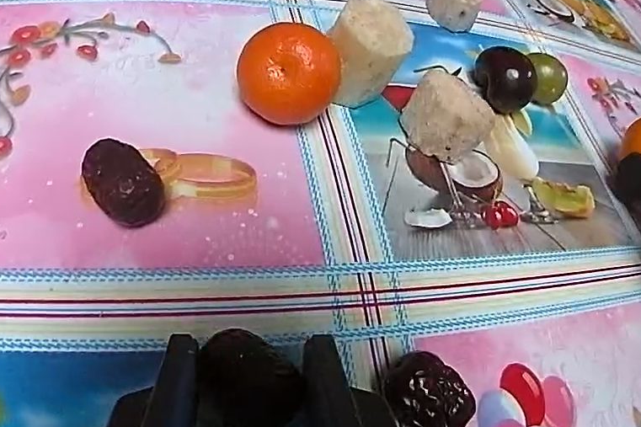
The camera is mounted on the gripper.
Edge to edge, how wide is the dark wrinkled dried date at x=123, y=183 in cm? Round it.
Answer: 2 centimetres
What is the depth value of the dark wrinkled dried date at x=123, y=183 in cm? Round it.
Answer: 14 centimetres
